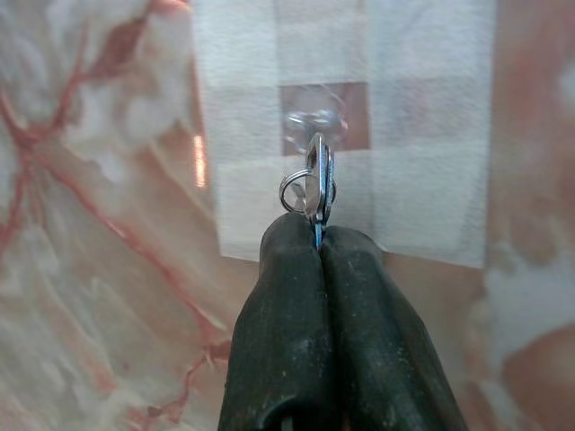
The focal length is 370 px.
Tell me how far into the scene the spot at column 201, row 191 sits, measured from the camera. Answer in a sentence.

Seen from the camera, the spot at column 201, row 191 lies at a depth of 0.153 m.

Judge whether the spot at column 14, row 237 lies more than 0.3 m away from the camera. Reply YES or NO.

NO

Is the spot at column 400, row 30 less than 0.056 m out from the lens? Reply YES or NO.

NO

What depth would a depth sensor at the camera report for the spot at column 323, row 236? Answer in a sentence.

The spot at column 323, row 236 sits 0.099 m from the camera.

